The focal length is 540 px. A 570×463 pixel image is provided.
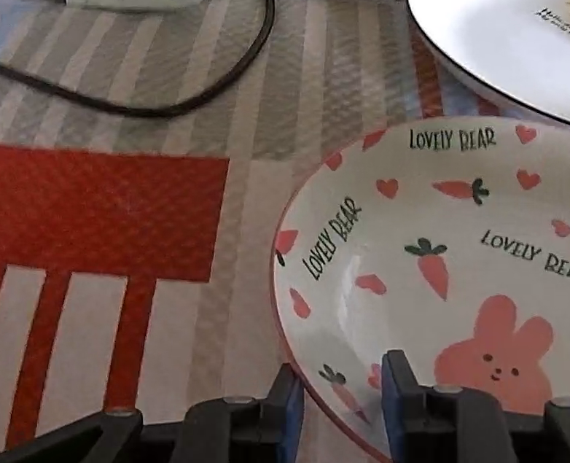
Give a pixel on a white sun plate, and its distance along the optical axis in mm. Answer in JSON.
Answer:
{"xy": [545, 42], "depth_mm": 329}

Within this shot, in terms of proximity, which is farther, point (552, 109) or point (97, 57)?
point (97, 57)

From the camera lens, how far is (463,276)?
0.625 ft

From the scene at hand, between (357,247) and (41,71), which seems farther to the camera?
(41,71)

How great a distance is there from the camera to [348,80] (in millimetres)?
302

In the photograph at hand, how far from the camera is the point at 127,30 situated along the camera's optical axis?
0.326 m

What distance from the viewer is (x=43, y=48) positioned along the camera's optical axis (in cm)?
31.9

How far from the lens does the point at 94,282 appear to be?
0.745 feet

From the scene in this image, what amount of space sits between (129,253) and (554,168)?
0.188 meters

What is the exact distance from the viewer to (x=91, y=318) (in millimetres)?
218

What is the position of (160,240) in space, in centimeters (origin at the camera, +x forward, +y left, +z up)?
(24.0, 5.6, -0.4)

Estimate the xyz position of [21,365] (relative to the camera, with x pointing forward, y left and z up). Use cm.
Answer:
(20.4, 11.1, -5.5)

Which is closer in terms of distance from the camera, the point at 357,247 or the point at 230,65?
the point at 357,247

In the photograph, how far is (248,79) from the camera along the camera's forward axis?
302 millimetres

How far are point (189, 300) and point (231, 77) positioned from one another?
0.451ft

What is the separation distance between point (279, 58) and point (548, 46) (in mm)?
184

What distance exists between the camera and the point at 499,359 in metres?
0.173

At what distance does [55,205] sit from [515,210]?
210mm

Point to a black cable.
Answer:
(156, 112)
